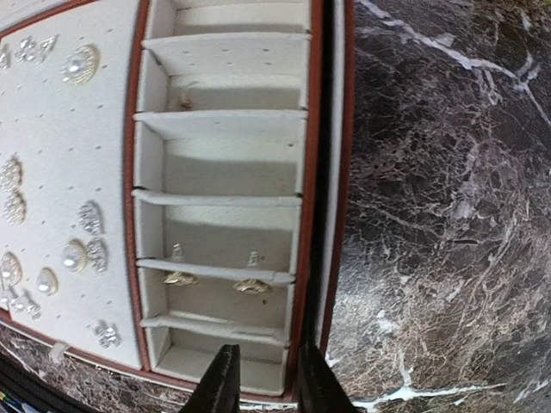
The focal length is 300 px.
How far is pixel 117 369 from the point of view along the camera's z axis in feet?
0.334

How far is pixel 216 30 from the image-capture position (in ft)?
0.288

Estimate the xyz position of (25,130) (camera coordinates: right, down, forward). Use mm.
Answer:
(-98, -31, 89)

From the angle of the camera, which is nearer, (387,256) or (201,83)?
(201,83)

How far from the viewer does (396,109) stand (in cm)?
13.6

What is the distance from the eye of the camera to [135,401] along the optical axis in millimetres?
191

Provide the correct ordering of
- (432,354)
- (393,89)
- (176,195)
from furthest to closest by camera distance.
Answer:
(432,354), (393,89), (176,195)

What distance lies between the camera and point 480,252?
143 millimetres

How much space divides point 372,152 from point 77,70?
0.136 m

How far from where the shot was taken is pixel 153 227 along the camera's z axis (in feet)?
0.315

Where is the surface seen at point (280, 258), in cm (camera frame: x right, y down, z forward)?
(0.4, 1.7, 9.5)

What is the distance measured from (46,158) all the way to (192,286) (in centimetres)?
7.5

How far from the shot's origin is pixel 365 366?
6.40 inches

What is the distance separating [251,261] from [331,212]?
3.1cm

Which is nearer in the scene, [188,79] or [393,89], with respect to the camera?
[188,79]

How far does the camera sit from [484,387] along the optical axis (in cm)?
15.8

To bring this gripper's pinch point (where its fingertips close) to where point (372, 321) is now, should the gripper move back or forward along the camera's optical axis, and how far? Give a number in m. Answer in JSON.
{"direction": "forward", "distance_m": 0.063}

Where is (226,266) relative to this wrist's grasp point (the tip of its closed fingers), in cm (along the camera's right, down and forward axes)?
(-1.4, -3.2, 0.5)

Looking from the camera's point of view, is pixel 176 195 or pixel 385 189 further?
pixel 385 189

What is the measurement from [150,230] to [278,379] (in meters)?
0.072

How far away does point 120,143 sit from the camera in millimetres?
86

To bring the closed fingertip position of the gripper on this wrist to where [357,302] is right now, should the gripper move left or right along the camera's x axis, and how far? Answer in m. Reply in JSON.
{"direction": "right", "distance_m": 0.050}

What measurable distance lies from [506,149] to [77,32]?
0.219 meters

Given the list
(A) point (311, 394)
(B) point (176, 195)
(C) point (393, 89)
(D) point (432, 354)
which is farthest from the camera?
(D) point (432, 354)

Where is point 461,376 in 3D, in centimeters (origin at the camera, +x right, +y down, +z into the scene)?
(14.1, 12.3, 15.8)

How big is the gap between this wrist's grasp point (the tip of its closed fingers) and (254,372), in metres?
0.015

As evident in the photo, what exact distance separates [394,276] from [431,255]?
0.080 ft
